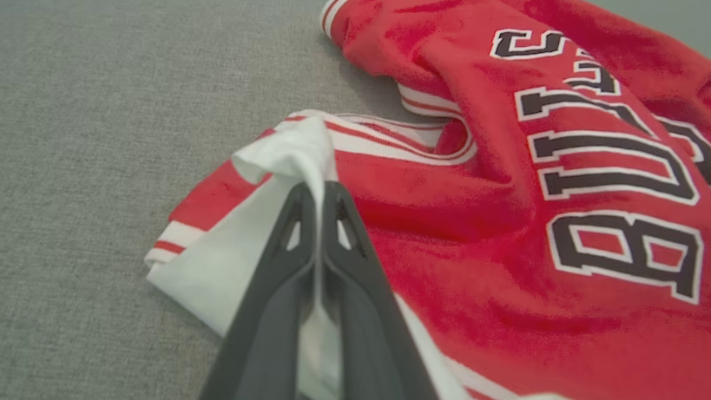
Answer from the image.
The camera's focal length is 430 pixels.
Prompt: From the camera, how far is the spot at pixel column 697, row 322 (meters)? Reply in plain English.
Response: Around 0.172 metres.

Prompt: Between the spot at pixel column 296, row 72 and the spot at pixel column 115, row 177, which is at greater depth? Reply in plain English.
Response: The spot at pixel column 296, row 72 sits farther back.

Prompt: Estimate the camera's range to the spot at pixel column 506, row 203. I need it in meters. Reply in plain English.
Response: It's roughly 0.161 metres from the lens.

